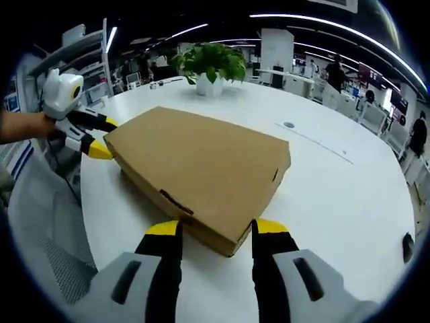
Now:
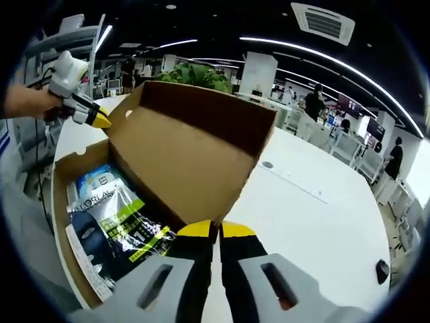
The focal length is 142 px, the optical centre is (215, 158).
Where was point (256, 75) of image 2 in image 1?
[275, 51]
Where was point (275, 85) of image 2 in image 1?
[296, 59]
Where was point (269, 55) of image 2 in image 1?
[283, 30]
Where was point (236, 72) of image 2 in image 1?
[253, 50]
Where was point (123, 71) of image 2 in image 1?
[140, 66]
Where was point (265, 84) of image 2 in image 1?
[284, 59]
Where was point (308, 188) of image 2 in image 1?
[331, 147]
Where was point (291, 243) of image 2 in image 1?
[315, 196]
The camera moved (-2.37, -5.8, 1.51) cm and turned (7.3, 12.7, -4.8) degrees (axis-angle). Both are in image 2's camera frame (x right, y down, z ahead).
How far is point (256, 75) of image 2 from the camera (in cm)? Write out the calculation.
In image 1: (275, 51)
Lens distortion: too large to triangulate
Estimated depth ≈ 469.8 cm
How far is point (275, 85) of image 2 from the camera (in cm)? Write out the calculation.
In image 1: (296, 59)
Lens distortion: too large to triangulate
Estimated depth ≈ 529.9 cm
